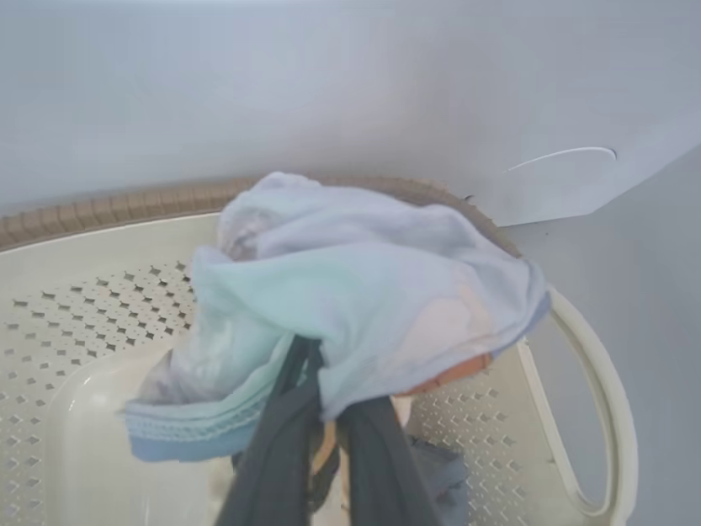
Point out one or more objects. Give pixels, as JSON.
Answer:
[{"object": "pale blue garment", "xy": [357, 291]}]

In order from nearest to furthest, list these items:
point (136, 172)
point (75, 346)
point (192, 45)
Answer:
point (192, 45) → point (136, 172) → point (75, 346)

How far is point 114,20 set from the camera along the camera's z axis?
0.09m

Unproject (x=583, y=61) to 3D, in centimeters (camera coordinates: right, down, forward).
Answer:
(8.8, -7.6, 15.3)

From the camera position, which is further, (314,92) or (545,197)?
(545,197)

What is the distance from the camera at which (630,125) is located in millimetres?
218

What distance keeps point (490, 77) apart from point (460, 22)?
34 millimetres

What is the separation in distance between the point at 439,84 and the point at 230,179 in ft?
0.30

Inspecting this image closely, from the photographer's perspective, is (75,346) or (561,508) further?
(75,346)

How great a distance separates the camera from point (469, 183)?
0.24 metres

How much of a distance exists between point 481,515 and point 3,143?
256 mm

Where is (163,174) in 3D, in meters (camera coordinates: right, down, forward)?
(-0.072, -0.034, 0.156)

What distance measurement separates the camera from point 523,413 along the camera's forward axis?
18.3 cm

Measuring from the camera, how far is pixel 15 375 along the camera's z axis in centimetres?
22.5

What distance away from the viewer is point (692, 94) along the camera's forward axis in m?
0.20

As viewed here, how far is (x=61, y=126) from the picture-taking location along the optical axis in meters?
0.12

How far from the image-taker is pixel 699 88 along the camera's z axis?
0.647 ft

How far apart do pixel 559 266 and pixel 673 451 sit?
171 mm
